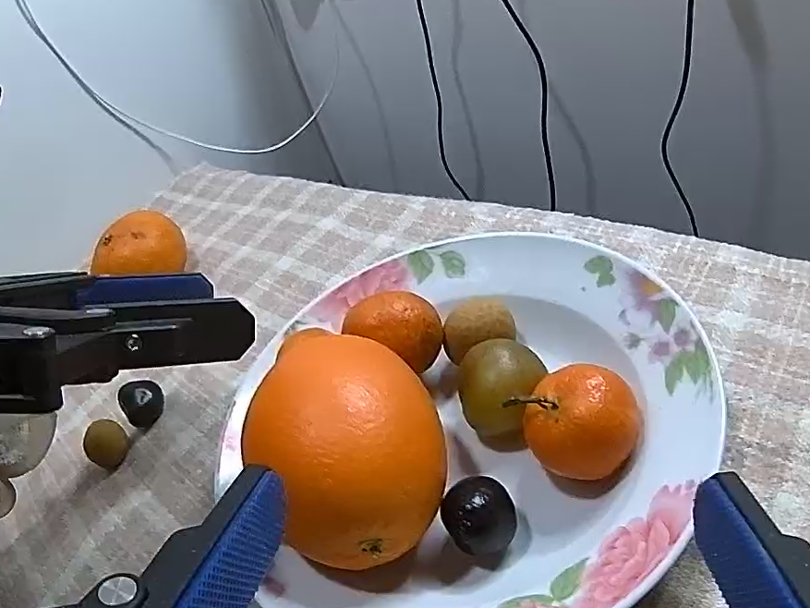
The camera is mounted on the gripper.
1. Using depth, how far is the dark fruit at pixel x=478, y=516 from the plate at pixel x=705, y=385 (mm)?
81 millimetres
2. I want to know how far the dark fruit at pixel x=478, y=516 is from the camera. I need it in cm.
16.3 centimetres
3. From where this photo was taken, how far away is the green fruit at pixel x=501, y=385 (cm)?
19.1 centimetres
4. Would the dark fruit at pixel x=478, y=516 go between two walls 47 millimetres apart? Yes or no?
Yes
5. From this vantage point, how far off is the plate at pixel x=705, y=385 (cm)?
17.0 centimetres
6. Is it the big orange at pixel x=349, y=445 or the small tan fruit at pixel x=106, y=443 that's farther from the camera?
The small tan fruit
